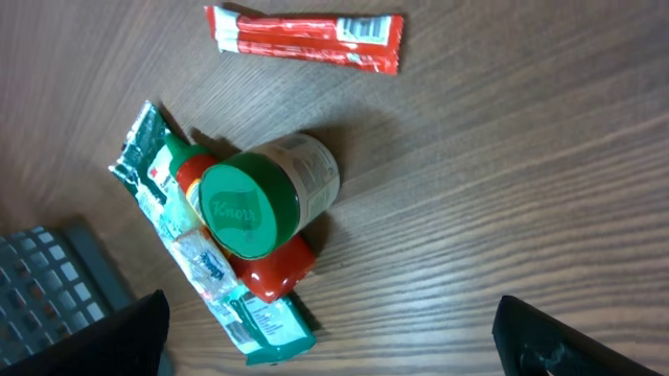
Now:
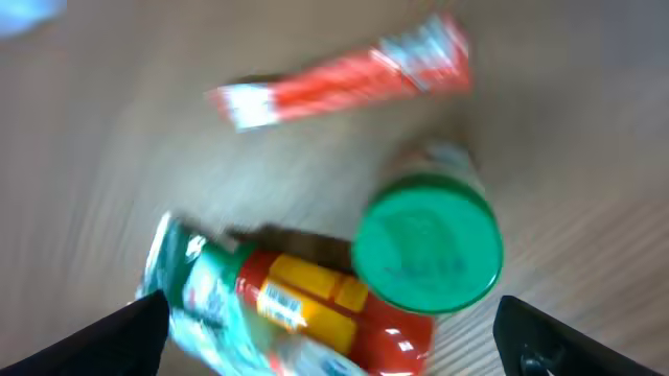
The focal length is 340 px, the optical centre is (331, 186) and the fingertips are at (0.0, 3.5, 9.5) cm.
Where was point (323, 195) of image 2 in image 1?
[266, 129]
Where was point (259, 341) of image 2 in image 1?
[183, 223]
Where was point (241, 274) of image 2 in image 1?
[182, 168]
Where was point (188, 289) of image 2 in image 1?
[152, 169]
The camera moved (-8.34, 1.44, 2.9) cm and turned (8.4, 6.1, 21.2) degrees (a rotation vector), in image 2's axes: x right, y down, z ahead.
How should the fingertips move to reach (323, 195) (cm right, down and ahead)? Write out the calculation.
Match in image 1: (266, 129)
Lens distortion: small
With the camera's turn undone = (266, 129) rotated by (-8.4, -6.1, -21.2) degrees = (221, 212)
Disparity in x = 221 − 323 = -102 px
Pixels from centre = 221 − 331 = -110 px
Depth = (focal length × move right − pixels from centre × move ahead) ÷ disparity = (340 × (-8.34) − (-110) × 2.9) ÷ (-102) = (-2835.6 − (-319)) ÷ (-102) = -2516.6 ÷ (-102) = 24.7 cm
Right of the camera = (x − centre x) × depth ÷ focal length = (323 − 331) × 24.7 ÷ 340 = -0.6 cm
Down from the camera = (y − centre y) × depth ÷ focal length = (195 − 186) × 24.7 ÷ 340 = 0.7 cm
From the fingertips = (right, down, depth) − fingertips = (-0.6, 0.7, 24.7) − (0.0, 3.5, 9.5) = (-0.6, -2.8, 15.2) cm
Is that point where the fingertips would close? no
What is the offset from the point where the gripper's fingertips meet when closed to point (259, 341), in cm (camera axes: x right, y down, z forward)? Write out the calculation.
Match in image 1: (183, 223)
Lens distortion: small
With the camera's turn undone = (183, 223) rotated by (-8.4, -6.1, -21.2) degrees = (167, 341)
Disparity in x = 167 − 259 = -92 px
Pixels from centre = 167 − 331 = -164 px
Depth = (focal length × move right − pixels from centre × move ahead) ÷ disparity = (340 × (-8.34) − (-164) × 2.9) ÷ (-92) = (-2835.6 − (-475.6)) ÷ (-92) = -2360 ÷ (-92) = 25.7 cm
Right of the camera = (x − centre x) × depth ÷ focal length = (259 − 331) × 25.7 ÷ 340 = -5.4 cm
Down from the camera = (y − centre y) × depth ÷ focal length = (341 − 186) × 25.7 ÷ 340 = 11.7 cm
From the fingertips = (right, down, depth) − fingertips = (-5.4, 11.7, 25.7) − (0.0, 3.5, 9.5) = (-5.4, 8.2, 16.2) cm
Is that point where the fingertips would close? no
